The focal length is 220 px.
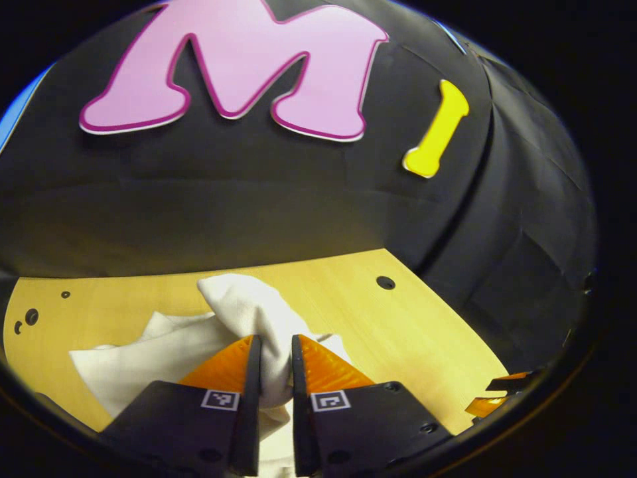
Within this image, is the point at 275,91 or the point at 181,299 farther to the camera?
the point at 181,299

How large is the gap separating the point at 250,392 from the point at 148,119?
26.2cm

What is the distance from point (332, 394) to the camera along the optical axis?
62 mm

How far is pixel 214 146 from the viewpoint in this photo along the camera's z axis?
0.644 ft

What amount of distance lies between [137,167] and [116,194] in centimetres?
5.3

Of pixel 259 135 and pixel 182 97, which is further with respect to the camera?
pixel 259 135

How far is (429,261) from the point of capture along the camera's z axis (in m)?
0.754

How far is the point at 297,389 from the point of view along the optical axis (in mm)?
70

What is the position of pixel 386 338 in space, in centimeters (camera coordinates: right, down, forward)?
(13.8, 20.9, 34.8)

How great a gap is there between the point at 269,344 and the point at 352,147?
293mm

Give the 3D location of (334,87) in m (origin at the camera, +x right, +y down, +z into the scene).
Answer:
(0.032, -0.208, 0.198)

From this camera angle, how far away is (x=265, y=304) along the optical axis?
141mm

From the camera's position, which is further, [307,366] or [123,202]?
[123,202]

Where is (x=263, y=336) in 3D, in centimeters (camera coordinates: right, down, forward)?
(-3.4, 7.2, 12.1)

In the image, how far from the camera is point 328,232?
0.429 metres

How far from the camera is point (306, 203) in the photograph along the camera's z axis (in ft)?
1.101

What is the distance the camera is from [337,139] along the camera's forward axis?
0.857 feet

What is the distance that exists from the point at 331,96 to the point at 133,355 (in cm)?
39.8

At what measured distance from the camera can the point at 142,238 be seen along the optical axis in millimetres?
236

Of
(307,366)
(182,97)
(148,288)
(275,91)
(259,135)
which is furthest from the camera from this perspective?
(148,288)

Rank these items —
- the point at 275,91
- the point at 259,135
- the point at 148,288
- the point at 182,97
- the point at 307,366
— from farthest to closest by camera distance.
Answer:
the point at 148,288
the point at 259,135
the point at 275,91
the point at 182,97
the point at 307,366

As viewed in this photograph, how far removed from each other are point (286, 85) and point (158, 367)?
14.08 inches

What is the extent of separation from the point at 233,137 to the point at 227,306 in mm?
199
